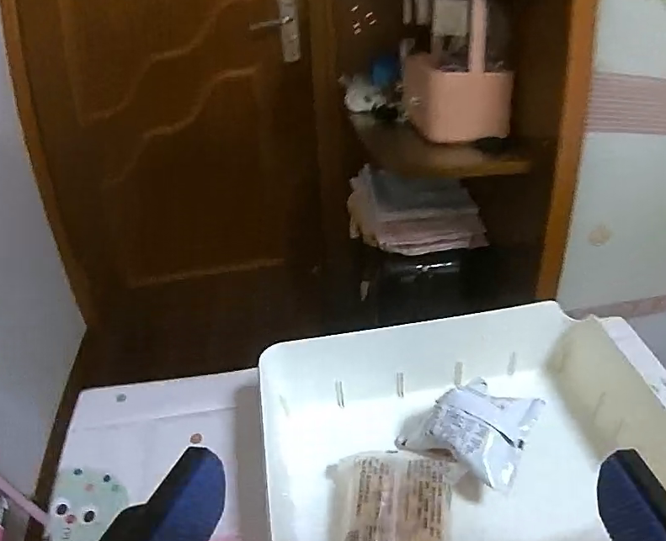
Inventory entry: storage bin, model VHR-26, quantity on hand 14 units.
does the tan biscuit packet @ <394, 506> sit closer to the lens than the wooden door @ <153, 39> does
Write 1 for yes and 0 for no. 1
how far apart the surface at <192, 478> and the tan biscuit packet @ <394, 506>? 29.1cm.
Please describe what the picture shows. The picture shows a white plastic bin holding two packets on a light-coloured surface, with dark gripper fingers at the lower edge and a brown wooden door and shelving in the background.
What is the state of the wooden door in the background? Shut
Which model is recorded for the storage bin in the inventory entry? The recorded model is VHR-26.
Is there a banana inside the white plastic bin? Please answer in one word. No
